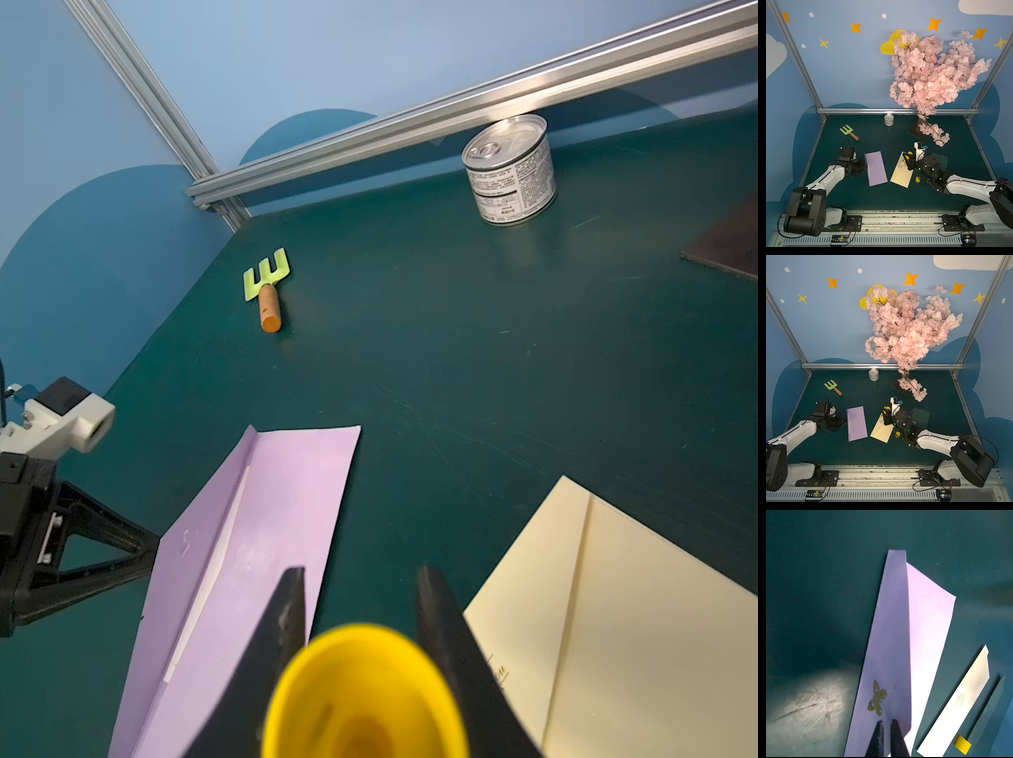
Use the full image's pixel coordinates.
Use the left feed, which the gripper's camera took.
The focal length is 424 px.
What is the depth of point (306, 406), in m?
0.398
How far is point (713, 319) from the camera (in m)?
0.270
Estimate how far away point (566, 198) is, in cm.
41.4
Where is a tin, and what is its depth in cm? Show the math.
Pixel: (509, 171)
Edges: (499, 121), (524, 220)
Size in pixels = sqrt((524 - 499)**2 + (220 - 121)**2) = 102 px
Actual size ~ 10.2 cm
Depth = focal length * actual size / size in pixels = 424 * 10.2 / 102 = 42.4 cm
